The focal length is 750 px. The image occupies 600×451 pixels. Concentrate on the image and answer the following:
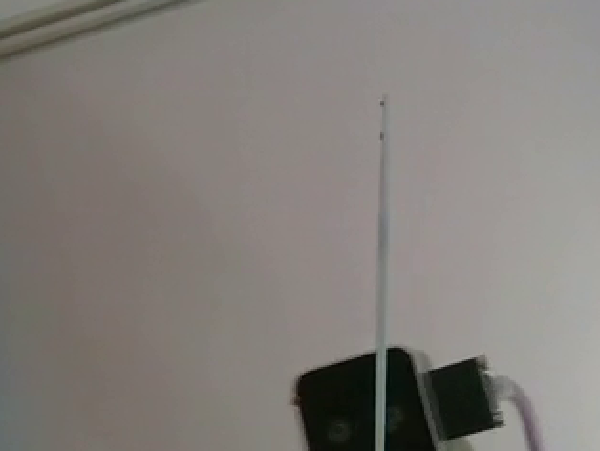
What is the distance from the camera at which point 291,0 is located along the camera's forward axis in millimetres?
766

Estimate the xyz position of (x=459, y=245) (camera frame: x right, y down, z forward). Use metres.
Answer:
(0.151, 0.019, 0.693)

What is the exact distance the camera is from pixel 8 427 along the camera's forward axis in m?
0.72

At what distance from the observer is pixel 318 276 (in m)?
0.71

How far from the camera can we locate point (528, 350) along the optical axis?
66.6 centimetres

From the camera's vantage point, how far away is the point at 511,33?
0.72 metres

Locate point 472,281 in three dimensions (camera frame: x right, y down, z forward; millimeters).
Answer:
(162, 53, 685)

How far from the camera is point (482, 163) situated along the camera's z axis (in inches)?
27.71

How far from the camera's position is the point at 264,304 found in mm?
712

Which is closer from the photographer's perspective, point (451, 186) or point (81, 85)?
point (451, 186)

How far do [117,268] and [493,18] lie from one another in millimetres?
442

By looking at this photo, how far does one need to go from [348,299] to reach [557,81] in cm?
29.1

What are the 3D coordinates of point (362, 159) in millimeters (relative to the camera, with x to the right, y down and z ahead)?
(61, -64, 724)

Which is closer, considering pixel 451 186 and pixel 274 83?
pixel 451 186

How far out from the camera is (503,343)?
2.200 feet

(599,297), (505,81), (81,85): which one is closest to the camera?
(599,297)

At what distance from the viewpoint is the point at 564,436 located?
64.8cm

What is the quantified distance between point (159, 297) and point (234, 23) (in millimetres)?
284

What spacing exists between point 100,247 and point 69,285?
47mm

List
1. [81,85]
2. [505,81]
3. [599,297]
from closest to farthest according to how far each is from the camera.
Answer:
[599,297] → [505,81] → [81,85]

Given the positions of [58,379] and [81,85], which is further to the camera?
[81,85]

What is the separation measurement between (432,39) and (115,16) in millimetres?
322

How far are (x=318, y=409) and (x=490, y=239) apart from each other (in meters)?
0.49
